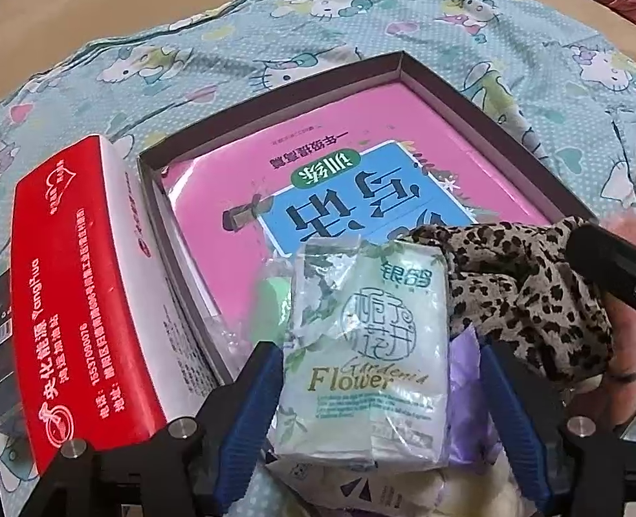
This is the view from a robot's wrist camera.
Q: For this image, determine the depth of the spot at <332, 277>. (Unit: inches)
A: About 5.3 in
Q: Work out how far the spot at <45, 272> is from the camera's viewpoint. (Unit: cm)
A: About 15.2 cm
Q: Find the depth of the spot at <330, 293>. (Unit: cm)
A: About 13.1 cm
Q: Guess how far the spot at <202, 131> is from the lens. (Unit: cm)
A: About 26.4 cm
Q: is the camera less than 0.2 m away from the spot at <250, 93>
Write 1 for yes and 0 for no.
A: 0
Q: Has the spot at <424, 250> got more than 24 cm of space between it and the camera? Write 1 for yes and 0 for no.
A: 0
